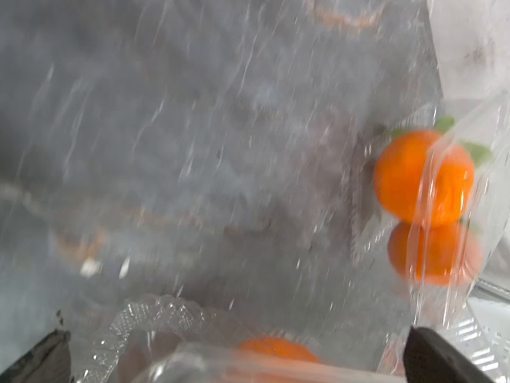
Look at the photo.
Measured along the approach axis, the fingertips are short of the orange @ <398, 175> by 6 inches.
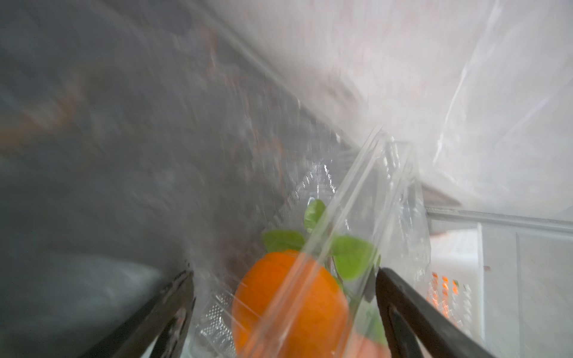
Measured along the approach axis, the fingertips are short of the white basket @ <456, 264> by 6 inches.
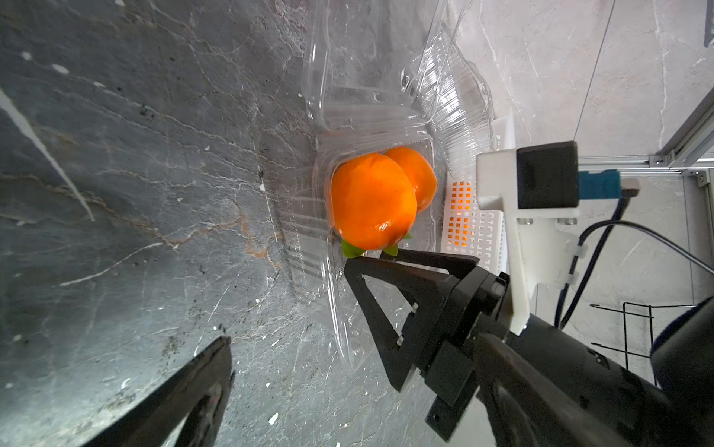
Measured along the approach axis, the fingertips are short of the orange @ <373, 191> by 4 inches.
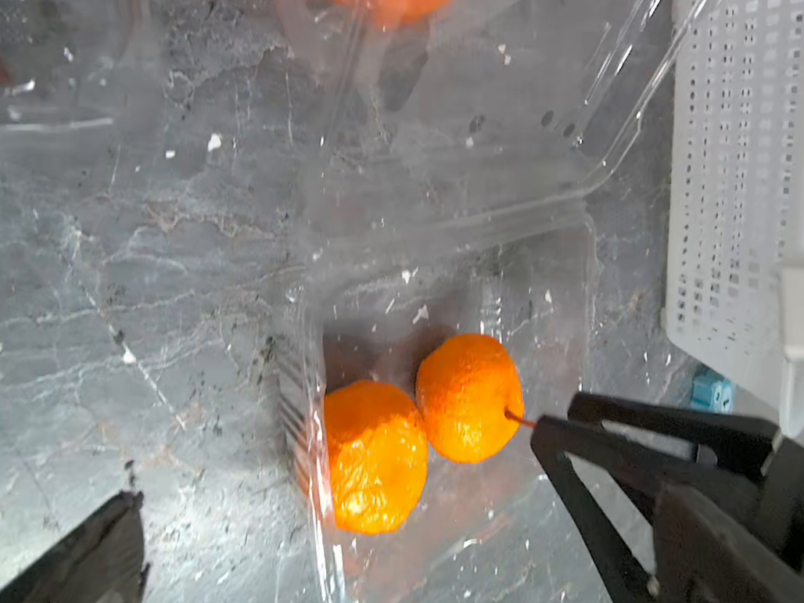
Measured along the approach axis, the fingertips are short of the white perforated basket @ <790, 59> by 11 inches.
